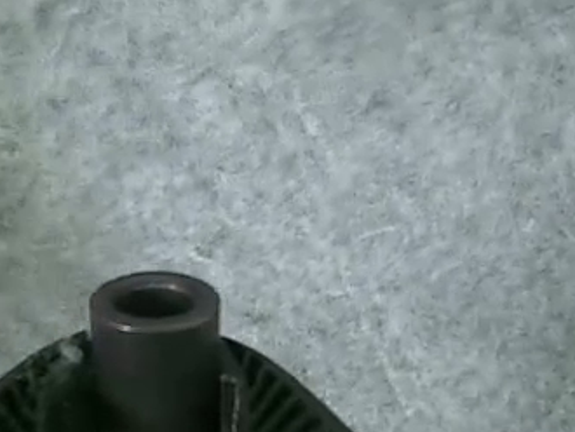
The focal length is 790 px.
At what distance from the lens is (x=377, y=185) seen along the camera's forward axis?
0.809ft

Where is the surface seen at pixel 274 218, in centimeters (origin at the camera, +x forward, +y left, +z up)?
(24.7, 0.4, -0.1)

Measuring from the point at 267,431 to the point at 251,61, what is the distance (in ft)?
0.495

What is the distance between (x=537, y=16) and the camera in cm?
24.1

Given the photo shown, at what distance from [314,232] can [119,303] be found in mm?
127

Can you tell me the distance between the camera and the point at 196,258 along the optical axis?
248 mm

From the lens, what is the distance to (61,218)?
24.5cm

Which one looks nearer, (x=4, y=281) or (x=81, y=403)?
(x=81, y=403)

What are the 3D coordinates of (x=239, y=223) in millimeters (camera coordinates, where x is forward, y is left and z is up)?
(247, 15, -2)

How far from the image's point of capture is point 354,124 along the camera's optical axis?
244 millimetres

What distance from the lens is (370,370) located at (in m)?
0.254

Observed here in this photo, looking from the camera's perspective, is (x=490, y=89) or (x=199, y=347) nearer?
(x=199, y=347)

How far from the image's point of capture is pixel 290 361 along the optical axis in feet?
0.830

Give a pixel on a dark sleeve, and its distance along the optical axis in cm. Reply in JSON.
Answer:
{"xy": [157, 352], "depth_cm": 11.7}

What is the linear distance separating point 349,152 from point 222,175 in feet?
0.129

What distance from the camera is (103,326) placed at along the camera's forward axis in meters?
0.118

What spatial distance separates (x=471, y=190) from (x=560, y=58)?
4.5 cm
